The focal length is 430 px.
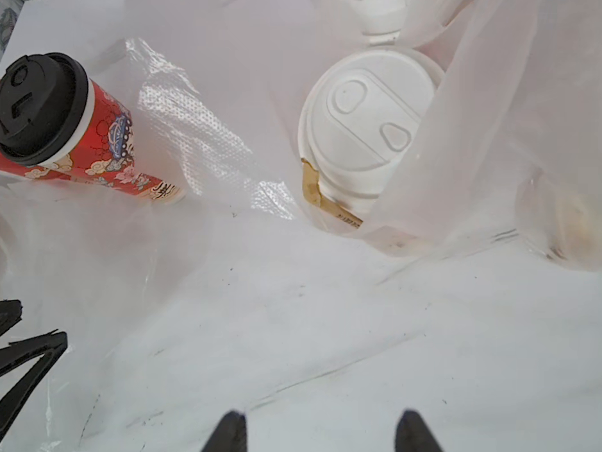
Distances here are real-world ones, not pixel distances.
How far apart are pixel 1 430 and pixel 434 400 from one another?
30.0 cm

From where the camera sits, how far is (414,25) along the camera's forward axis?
0.219 meters

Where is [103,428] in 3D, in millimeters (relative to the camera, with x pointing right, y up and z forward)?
(-197, -187, 452)

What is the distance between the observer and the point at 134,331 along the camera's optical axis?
1.523ft

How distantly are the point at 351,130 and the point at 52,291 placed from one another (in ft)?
1.481

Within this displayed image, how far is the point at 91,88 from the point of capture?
345mm

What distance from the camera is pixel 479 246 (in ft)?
1.161

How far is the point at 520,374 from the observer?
0.325m

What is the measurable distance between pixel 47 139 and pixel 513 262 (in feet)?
1.232

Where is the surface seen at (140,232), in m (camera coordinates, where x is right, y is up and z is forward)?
(-0.180, -0.004, 0.492)

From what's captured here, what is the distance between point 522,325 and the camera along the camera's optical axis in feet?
1.085

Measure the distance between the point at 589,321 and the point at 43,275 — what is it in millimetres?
565

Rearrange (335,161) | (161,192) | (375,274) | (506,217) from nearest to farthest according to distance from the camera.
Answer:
1. (335,161)
2. (506,217)
3. (375,274)
4. (161,192)

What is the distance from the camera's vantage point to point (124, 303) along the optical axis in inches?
18.82

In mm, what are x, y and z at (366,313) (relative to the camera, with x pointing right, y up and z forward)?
(57, -70, 379)

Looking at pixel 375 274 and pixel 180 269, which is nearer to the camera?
pixel 375 274

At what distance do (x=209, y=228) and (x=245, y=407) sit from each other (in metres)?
0.167

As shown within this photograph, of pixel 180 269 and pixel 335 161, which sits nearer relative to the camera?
pixel 335 161

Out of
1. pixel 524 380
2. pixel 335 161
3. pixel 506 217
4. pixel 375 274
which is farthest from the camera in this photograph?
pixel 375 274

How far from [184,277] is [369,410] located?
22.1 cm

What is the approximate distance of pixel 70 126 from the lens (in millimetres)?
330

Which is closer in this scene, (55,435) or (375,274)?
(375,274)

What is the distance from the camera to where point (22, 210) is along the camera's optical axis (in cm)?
57.1
